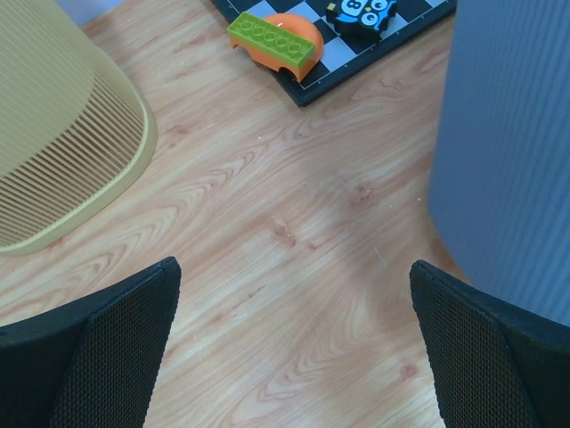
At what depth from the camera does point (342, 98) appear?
433 millimetres

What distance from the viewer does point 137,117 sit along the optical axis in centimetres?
42.4

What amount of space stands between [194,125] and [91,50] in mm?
124

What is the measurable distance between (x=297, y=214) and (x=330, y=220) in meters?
0.04

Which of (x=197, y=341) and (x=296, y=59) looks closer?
(x=197, y=341)

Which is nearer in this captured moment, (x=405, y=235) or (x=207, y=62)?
(x=405, y=235)

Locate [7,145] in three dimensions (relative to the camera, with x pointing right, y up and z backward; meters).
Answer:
(-0.230, 0.057, -0.323)

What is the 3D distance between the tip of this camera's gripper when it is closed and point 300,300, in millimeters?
224

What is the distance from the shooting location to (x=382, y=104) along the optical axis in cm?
42.2

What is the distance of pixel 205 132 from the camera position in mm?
446

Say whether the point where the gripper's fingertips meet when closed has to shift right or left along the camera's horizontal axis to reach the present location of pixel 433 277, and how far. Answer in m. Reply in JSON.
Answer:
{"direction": "right", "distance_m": 0.045}

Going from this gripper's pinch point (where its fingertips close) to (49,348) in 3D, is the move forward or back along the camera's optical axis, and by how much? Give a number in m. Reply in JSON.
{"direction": "back", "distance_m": 0.077}

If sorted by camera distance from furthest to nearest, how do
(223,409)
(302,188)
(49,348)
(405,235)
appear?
(302,188)
(405,235)
(223,409)
(49,348)

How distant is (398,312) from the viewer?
345mm

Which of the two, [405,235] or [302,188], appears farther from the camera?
[302,188]

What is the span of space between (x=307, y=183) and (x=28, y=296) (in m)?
0.32

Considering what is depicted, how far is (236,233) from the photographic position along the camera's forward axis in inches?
15.66

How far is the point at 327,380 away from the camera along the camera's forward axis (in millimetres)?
336

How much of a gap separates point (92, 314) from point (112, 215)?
1.206 feet

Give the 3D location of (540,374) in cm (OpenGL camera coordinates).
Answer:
(4.7, -3.0, -6.9)

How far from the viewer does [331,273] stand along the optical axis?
1.206ft

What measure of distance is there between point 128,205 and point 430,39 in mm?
393

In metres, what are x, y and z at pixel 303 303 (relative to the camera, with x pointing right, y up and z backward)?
(0.017, -0.084, -0.362)

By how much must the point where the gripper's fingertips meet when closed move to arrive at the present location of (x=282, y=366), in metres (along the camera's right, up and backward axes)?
(-0.005, -0.118, -0.197)

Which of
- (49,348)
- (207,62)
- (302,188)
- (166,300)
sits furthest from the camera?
(207,62)

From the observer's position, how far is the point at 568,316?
0.658 feet

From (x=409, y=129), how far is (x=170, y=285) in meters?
0.34
